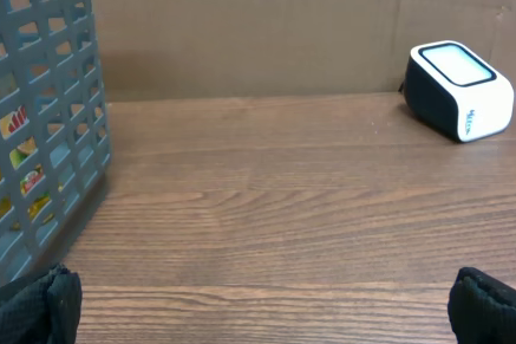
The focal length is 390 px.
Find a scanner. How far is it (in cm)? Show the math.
Position in the image: (458, 90)
Edges: (409, 57), (504, 129)
Span in the image = √((504 − 409)² + (129 − 57)²) = 119 px
Actual span ≈ 14.7 cm
Depth = focal length × actual span / span in the image = 390 × 14.7 / 119 = 48.2 cm
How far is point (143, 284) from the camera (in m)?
0.309
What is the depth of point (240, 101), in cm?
61.6
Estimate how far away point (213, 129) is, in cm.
53.6
